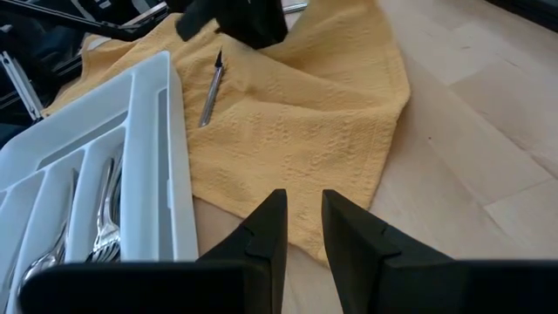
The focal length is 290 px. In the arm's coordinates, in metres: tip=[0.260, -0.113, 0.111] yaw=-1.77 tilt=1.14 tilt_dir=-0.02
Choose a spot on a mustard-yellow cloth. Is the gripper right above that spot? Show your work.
Mustard-yellow cloth: at (312, 97)
Going straight down, the gripper lands at: (354, 292)
Gap right in the image ≈ -0.006 m
Gap up in the image ≈ 0.188 m
Image right, in the arm's axes = (cos(yaw), sin(yaw)) = (cos(-1.77), sin(-1.77)) = (-0.198, -0.980)
Image up, in the arm's axes = (-sin(yaw), cos(yaw)) = (0.980, -0.198)
Move = gap right * image right + gap up * image up = -0.006 * (-0.198, -0.980) + 0.188 * (0.980, -0.198) = (0.185, -0.031) m
Goal = tip + move = (0.260, -0.113) + (0.185, -0.031) = (0.445, -0.144) m
Length of the move = sqrt(0.185^2 + (-0.031)^2) = 0.188 m
Lined up (within 0.02 m)? 0.188 >= 0.02, so no
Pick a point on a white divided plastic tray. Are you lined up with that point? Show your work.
White divided plastic tray: at (148, 107)
Going straight down, the gripper lands at: (354, 292)
Gap right in the image ≈ -0.235 m
Gap up in the image ≈ 0.260 m
Image right, in the arm's axes = (cos(yaw), sin(yaw)) = (cos(-1.77), sin(-1.77)) = (-0.198, -0.980)
Image up, in the arm's axes = (-sin(yaw), cos(yaw)) = (0.980, -0.198)
Move = gap right * image right + gap up * image up = -0.235 * (-0.198, -0.980) + 0.260 * (0.980, -0.198) = (0.301, 0.179) m
Goal = tip + move = (0.260, -0.113) + (0.301, 0.179) = (0.561, 0.066) m
Length of the move = sqrt(0.301^2 + 0.179^2) = 0.350 m
Lined up (within 0.02 m)? 0.350 >= 0.02, so no
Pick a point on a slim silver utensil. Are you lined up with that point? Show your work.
Slim silver utensil: at (212, 95)
Going straight down, the gripper lands at: (354, 292)
Gap right in the image ≈ -0.138 m
Gap up in the image ≈ 0.256 m
Image right, in the arm's axes = (cos(yaw), sin(yaw)) = (cos(-1.77), sin(-1.77)) = (-0.198, -0.980)
Image up, in the arm's axes = (-sin(yaw), cos(yaw)) = (0.980, -0.198)
Move = gap right * image right + gap up * image up = -0.138 * (-0.198, -0.980) + 0.256 * (0.980, -0.198) = (0.278, 0.085) m
Goal = tip + move = (0.260, -0.113) + (0.278, 0.085) = (0.538, -0.028) m
Length of the move = sqrt(0.278^2 + 0.085^2) = 0.291 m
Lined up (within 0.02 m)? 0.291 >= 0.02, so no
